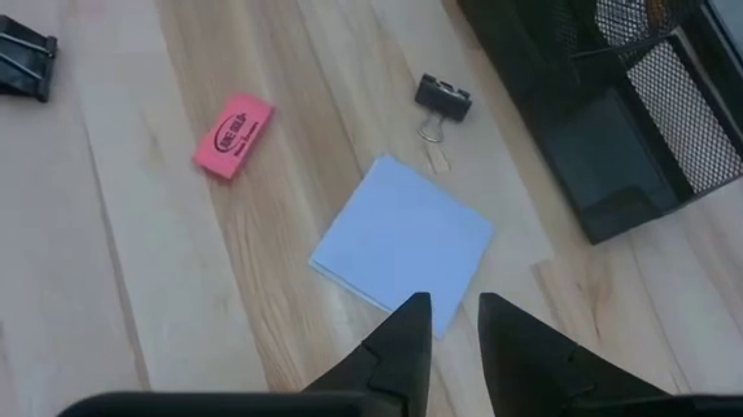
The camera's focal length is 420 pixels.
For alignment with the black binder clip located at (27, 49), what lateral step should the arm take?
1. left 7.4 inches 2. right 7.4 inches
Answer:
1
Alignment to the pink eraser located at (226, 144), two components please: lateral and vertical.
1. right 4.1 inches, then up 0.9 inches 2. left 4.1 inches, then up 0.9 inches 3. right 4.1 inches, then down 0.9 inches 4. left 4.1 inches, then down 0.9 inches
Answer:
2
what is distance of the pink eraser located at (226, 144) to the camera
1. 3.9 inches 2. 8.2 inches 3. 17.5 inches
Answer:
2
